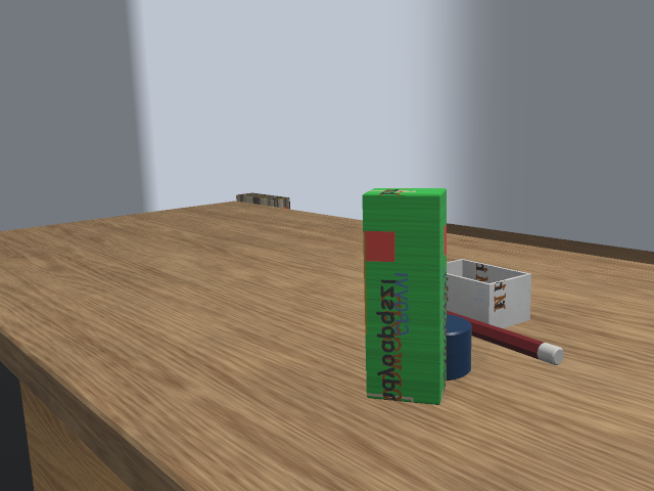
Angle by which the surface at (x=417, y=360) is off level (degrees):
90
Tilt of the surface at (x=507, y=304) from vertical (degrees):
0
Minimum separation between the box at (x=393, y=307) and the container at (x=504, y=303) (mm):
96
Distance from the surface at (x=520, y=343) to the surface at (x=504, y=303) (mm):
52
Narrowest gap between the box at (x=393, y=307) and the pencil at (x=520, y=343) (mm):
66
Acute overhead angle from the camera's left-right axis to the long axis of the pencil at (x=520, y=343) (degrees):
56
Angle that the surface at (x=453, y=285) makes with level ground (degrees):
90
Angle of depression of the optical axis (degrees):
11
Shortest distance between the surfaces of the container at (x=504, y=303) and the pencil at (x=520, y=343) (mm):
5
